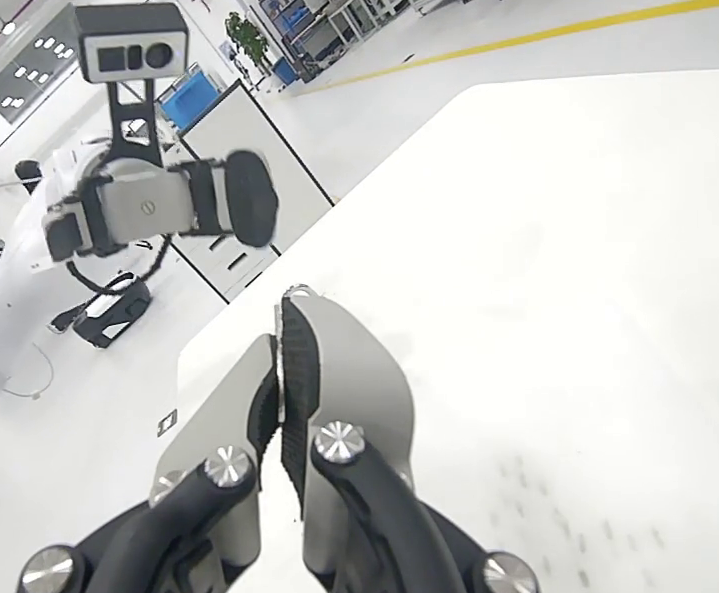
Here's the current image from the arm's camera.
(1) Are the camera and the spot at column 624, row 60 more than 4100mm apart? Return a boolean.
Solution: False
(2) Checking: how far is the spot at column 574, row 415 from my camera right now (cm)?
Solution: 27.5cm.
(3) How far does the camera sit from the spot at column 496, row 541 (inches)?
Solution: 9.5in.
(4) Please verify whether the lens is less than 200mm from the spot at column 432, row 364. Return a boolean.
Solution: False
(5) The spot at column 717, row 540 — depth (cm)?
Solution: 19.9cm.
